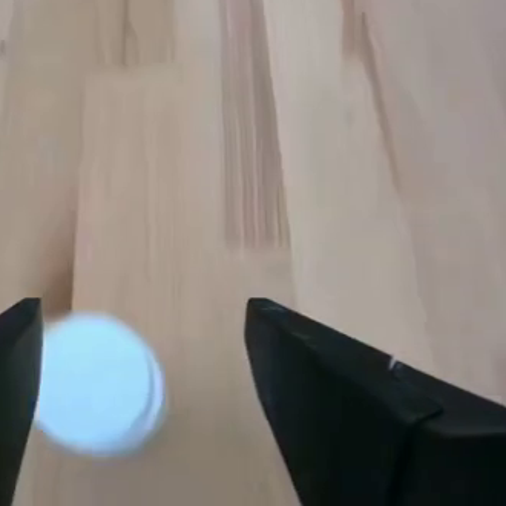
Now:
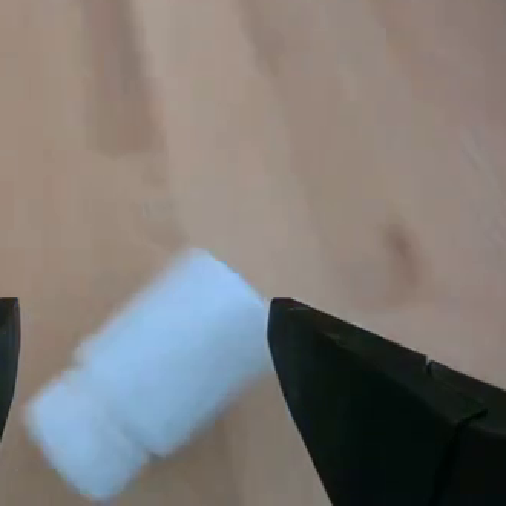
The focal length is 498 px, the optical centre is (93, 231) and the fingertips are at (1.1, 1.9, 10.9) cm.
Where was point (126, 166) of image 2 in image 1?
[249, 259]
